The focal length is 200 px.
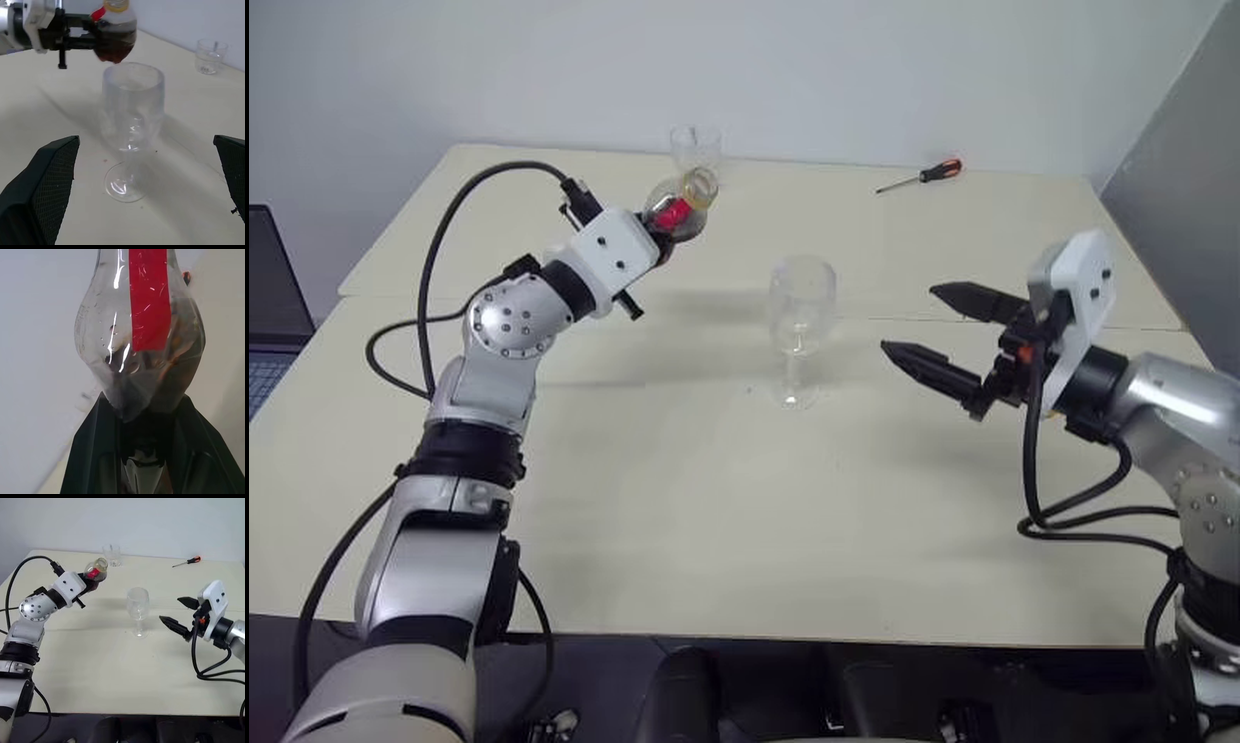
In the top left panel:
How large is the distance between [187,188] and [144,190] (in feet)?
0.215

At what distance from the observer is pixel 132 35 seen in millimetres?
294

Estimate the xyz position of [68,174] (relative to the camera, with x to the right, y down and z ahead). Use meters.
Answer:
(-0.023, 0.022, 0.086)

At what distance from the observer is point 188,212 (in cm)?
27.2

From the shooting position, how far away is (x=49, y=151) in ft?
0.247

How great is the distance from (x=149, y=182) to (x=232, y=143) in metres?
0.233

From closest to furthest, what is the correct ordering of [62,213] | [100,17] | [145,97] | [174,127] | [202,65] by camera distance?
[62,213] → [145,97] → [100,17] → [174,127] → [202,65]

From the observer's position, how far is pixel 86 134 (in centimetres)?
37.7

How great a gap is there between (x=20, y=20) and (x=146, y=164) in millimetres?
277

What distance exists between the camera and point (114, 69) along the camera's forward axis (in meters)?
0.204

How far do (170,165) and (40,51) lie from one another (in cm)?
26.4

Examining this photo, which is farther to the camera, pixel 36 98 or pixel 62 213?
pixel 36 98

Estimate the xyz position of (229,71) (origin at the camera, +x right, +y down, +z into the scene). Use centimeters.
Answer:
(32.7, -15.6, 60.8)

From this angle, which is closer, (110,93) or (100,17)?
(110,93)

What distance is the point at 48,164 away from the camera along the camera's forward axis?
0.069 meters

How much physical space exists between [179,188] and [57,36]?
28.0cm

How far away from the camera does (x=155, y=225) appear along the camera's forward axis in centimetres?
25.7

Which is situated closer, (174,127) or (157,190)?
(157,190)

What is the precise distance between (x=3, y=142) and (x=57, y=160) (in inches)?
13.29

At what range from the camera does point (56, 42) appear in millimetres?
285

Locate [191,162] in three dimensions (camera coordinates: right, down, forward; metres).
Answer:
(0.116, 0.068, 0.338)

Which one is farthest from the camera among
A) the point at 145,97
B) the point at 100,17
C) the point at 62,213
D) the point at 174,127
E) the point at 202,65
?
the point at 202,65

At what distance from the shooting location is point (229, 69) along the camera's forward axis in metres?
0.621
